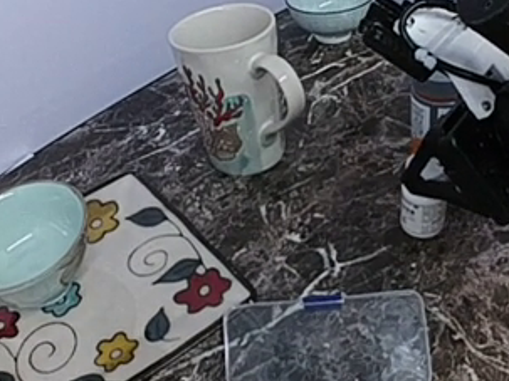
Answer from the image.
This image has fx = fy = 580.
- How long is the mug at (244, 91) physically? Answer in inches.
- approx. 6.1 in
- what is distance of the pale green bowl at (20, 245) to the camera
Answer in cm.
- approx. 42.3 cm
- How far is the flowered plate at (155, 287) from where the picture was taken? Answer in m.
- approx. 0.423 m
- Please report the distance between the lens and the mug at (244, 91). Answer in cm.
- approx. 47.2 cm
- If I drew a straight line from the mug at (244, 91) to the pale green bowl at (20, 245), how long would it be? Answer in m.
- approx. 0.227 m
